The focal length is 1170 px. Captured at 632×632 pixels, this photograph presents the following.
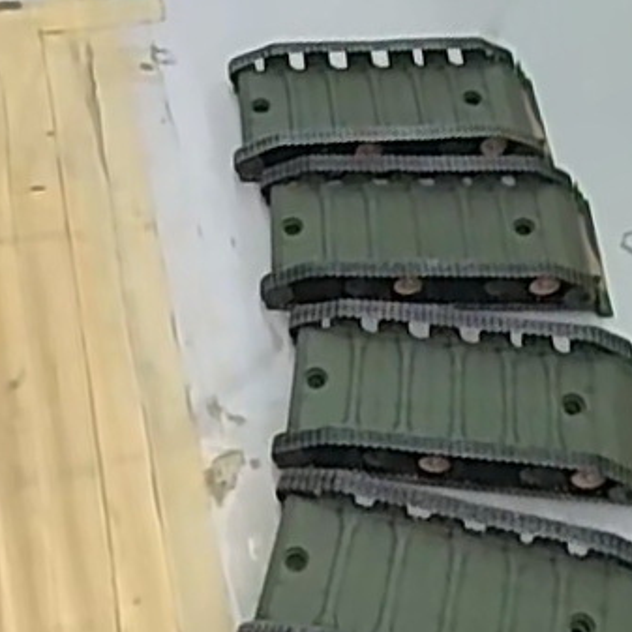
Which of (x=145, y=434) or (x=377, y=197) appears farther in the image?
(x=377, y=197)

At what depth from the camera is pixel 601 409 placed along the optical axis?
0.300 metres

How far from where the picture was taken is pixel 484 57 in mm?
370

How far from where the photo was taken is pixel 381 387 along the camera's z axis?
0.989 feet

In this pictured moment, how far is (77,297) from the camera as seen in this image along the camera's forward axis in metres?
0.313

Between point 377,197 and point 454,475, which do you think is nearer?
point 454,475

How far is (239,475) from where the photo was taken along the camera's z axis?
297mm

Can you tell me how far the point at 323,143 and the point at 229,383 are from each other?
77 millimetres

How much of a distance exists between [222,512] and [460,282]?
0.289ft

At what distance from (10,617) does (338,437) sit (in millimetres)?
85

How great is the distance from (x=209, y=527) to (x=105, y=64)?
0.164 m

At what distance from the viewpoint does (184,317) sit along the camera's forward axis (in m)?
0.322

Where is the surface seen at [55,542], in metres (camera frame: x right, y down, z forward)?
(-0.060, 0.052, 0.274)

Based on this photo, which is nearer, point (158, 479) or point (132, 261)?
point (158, 479)

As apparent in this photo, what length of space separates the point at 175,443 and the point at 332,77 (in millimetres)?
132

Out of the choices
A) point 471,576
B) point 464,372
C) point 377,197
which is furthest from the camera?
point 377,197

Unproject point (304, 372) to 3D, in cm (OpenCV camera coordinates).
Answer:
(-0.3, 1.4, 30.2)

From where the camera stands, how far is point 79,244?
325mm

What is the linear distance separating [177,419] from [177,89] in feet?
0.393

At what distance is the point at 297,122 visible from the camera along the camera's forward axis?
346 mm

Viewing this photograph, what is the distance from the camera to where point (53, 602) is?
266mm

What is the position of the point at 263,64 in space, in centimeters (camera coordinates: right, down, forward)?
(-1.7, -7.9, 36.3)

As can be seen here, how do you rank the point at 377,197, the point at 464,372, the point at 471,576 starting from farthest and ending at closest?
the point at 377,197, the point at 464,372, the point at 471,576
